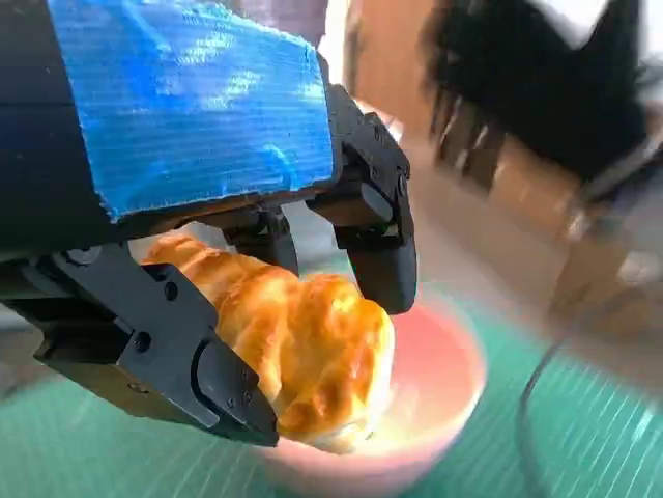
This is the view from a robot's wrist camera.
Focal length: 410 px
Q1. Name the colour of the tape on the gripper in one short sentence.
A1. The tape on the gripper is blue.

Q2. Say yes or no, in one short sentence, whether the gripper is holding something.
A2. Yes, the gripper is holding something.

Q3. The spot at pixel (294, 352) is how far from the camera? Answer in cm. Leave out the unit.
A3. 12.0

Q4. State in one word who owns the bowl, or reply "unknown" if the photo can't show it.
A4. Unknown

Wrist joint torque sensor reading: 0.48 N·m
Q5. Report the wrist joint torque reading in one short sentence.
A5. The wrist joint torque reading is 0.48 N·m.

